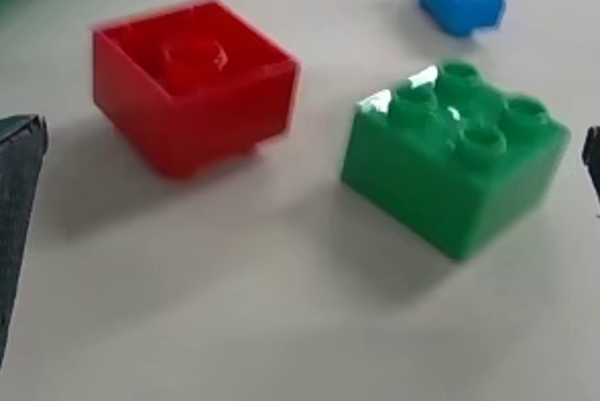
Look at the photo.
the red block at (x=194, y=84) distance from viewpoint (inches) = 6
